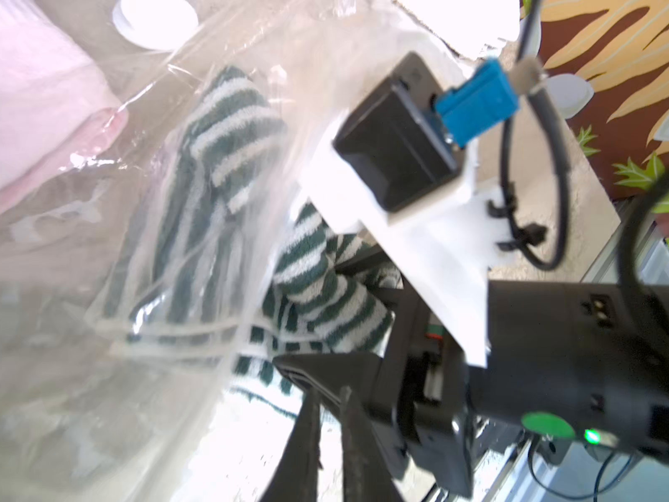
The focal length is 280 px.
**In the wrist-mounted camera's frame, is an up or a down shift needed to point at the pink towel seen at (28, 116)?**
Up

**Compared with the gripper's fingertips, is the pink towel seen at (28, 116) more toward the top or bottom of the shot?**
Top

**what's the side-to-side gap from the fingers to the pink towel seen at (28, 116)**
19.6 cm left

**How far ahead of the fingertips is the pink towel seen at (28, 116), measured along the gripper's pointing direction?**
13.4 cm

